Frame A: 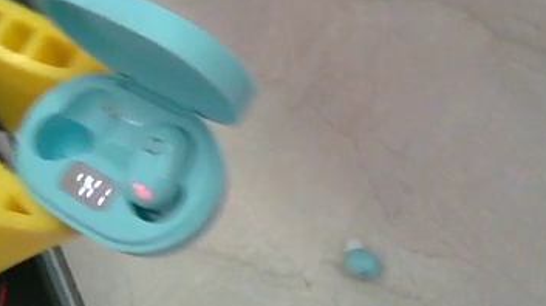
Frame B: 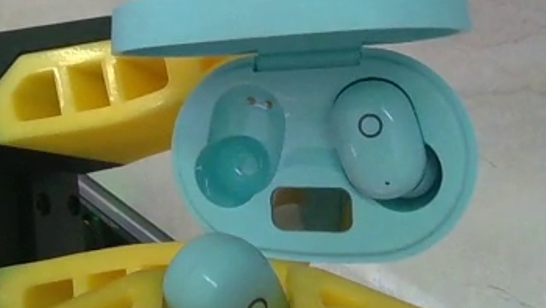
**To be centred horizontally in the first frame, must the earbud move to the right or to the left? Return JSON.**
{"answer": "right"}

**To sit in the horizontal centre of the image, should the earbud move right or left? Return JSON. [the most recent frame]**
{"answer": "left"}

